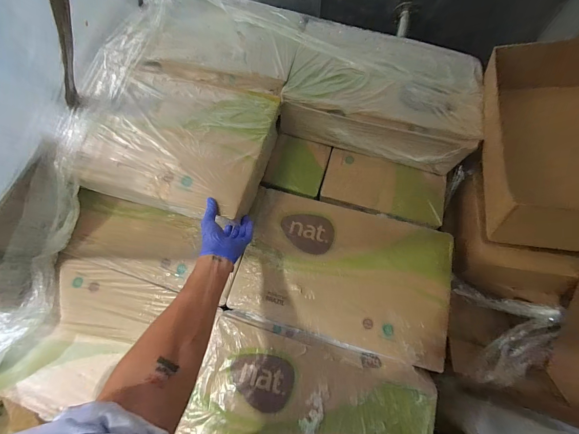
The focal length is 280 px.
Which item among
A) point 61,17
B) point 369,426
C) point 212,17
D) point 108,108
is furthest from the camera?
point 212,17

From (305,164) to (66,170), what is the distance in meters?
0.55

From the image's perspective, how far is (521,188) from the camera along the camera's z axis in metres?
0.87

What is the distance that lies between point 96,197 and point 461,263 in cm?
96.2

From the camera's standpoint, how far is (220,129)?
0.62 metres

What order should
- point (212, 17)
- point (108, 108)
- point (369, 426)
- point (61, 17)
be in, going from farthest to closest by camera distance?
1. point (212, 17)
2. point (108, 108)
3. point (369, 426)
4. point (61, 17)

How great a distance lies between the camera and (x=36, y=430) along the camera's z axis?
198 millimetres

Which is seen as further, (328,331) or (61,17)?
(328,331)

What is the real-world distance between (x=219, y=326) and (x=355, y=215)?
402 millimetres

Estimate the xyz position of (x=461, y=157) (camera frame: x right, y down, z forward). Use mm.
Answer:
(411, -142, 660)

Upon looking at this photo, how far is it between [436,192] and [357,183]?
7.91 inches

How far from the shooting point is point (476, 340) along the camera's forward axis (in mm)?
768

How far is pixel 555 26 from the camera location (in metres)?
0.80

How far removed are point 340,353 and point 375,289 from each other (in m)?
0.17

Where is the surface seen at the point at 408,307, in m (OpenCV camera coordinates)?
(0.273, 0.208, 0.633)

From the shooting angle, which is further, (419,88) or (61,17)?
(419,88)

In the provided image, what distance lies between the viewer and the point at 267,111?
63.0 cm

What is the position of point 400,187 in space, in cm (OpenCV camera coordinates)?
(28.6, -7.8, 71.3)

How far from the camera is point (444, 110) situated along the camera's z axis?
0.64 meters

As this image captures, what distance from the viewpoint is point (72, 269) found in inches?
25.29

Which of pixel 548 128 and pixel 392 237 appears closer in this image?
pixel 392 237

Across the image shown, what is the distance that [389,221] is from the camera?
684 mm

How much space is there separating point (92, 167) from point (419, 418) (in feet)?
2.84
